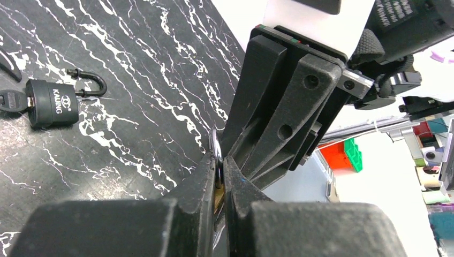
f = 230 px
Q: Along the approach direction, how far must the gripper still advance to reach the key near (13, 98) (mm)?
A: Looks like 114 mm.
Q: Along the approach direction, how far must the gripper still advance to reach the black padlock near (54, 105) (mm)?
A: Looks like 123 mm.
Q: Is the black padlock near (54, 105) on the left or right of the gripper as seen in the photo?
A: From what I can see, left.
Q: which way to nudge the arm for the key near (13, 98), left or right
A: Left.
